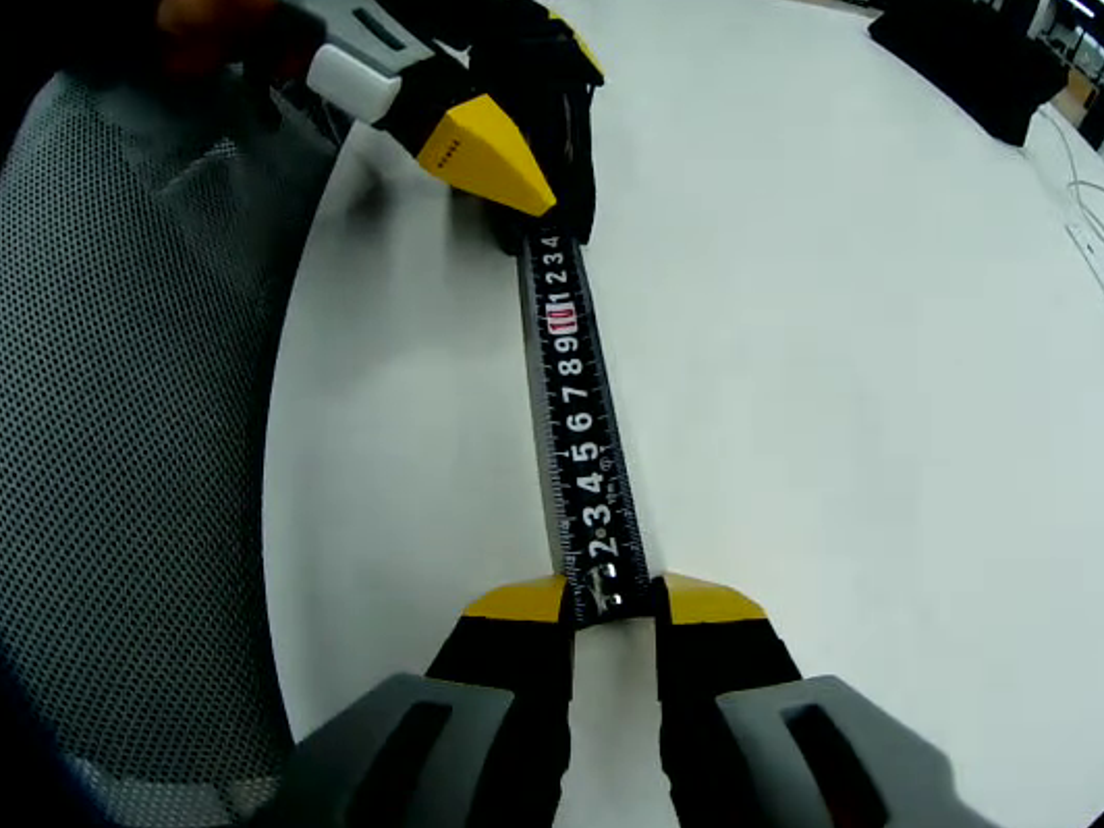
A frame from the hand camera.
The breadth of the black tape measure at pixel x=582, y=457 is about 2.4 centimeters.
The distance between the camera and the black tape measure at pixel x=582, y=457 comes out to 13.0 centimeters.
